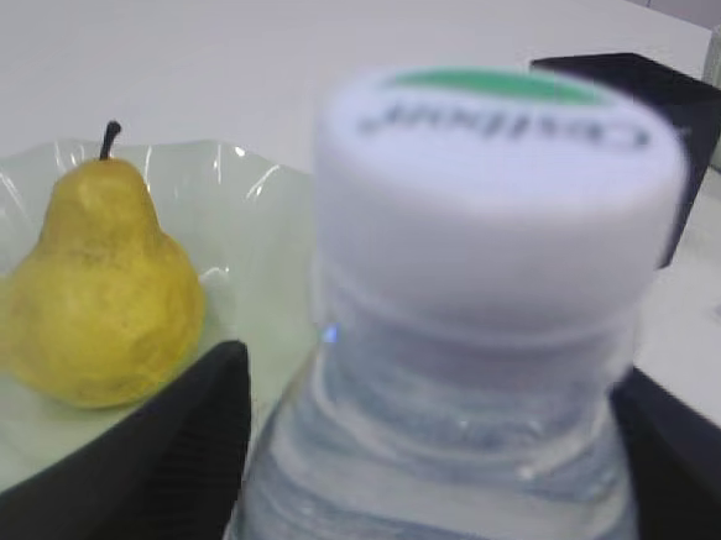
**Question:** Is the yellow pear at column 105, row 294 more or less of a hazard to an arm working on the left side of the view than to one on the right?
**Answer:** more

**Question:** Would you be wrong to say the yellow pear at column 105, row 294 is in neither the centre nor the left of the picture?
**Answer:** yes

